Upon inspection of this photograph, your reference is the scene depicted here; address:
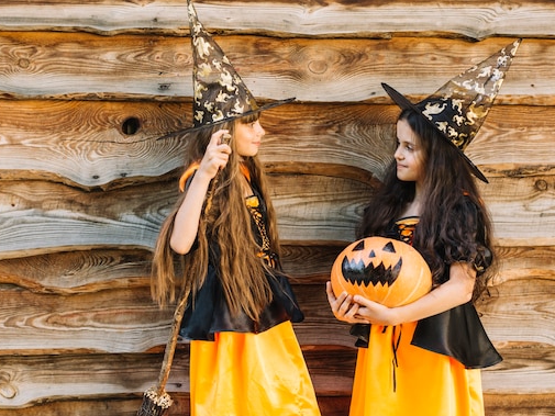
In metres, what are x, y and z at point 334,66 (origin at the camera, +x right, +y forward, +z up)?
(0.23, 3.15, 0.56)

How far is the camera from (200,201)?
2.62 m

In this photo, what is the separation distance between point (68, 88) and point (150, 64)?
324 millimetres

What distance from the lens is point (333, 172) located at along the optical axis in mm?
3206

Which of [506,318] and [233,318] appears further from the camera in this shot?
[506,318]

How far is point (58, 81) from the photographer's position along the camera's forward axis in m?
3.08

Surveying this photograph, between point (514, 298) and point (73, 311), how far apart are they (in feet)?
5.85

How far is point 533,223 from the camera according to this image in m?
3.22

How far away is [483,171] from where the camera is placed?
3.20 m

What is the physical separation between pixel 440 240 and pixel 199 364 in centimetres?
93

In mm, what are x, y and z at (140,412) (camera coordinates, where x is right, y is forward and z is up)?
(-482, 2801, -718)

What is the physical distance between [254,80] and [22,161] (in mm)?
951

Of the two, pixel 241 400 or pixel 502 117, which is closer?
pixel 241 400

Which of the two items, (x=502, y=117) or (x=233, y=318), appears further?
(x=502, y=117)

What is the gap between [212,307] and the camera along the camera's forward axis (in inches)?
107

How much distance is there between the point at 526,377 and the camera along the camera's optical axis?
3.29 m

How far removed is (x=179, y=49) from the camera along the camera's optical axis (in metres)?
3.12

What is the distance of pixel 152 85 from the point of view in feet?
10.2

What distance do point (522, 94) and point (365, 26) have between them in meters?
0.69

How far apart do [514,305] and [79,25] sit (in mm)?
2055

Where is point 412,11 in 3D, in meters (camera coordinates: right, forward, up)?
(0.53, 3.15, 0.78)
